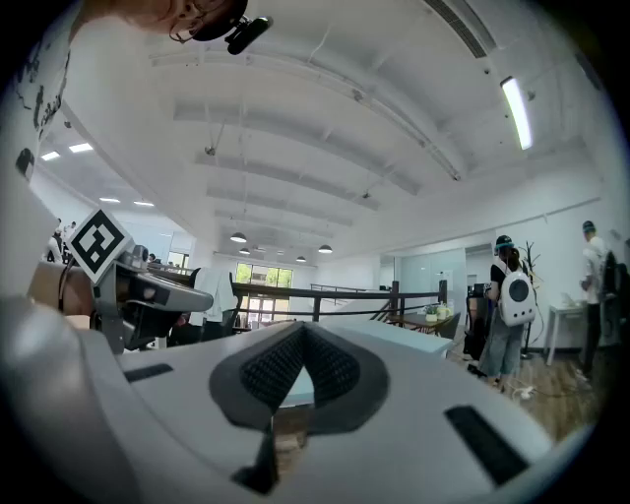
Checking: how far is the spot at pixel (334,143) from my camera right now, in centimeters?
255.0 cm
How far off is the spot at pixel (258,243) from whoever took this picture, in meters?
6.554 m
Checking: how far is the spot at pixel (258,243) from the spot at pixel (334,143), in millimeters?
5200 mm
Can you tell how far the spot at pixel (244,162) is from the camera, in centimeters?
321.6 cm
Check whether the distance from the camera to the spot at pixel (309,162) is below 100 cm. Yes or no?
no
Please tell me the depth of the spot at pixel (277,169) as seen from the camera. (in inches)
139.8 in
